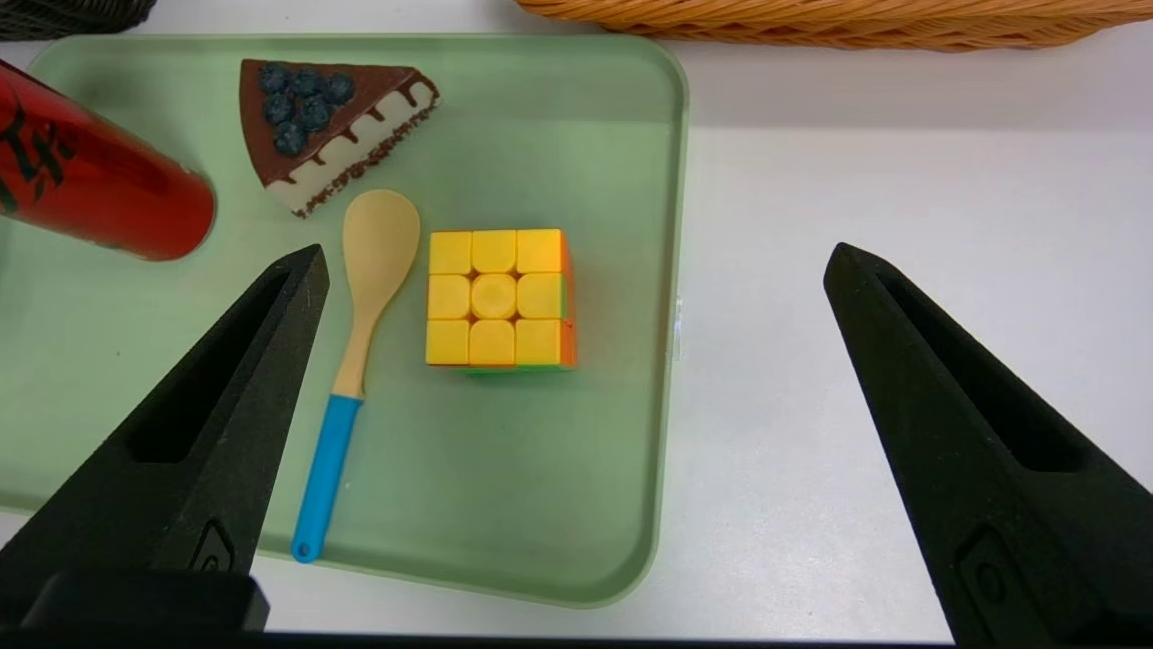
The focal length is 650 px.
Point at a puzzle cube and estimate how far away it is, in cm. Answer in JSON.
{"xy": [501, 282], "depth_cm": 26.3}
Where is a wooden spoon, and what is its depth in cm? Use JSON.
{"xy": [381, 217], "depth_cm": 32.6}
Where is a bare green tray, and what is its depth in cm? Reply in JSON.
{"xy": [501, 490], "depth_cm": 30.3}
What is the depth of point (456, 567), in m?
0.300
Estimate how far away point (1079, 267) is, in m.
0.279
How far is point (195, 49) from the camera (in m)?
0.371
